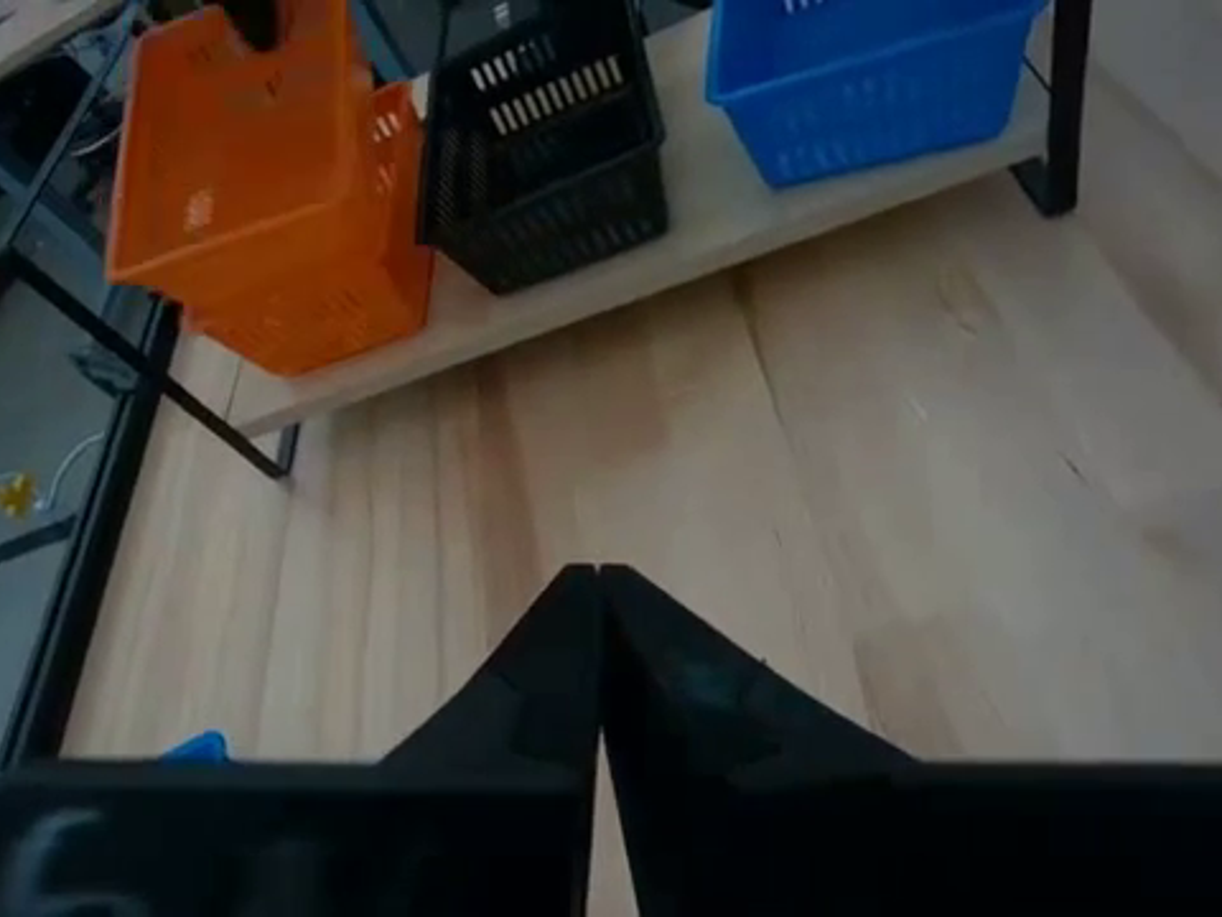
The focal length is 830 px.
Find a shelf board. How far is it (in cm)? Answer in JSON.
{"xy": [737, 220], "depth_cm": 35.7}
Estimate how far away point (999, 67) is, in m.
0.292
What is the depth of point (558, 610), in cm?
8.9
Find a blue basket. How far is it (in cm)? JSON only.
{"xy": [854, 85], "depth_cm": 30.1}
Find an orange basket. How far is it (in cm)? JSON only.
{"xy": [311, 317], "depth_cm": 38.8}
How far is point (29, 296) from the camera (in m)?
3.151
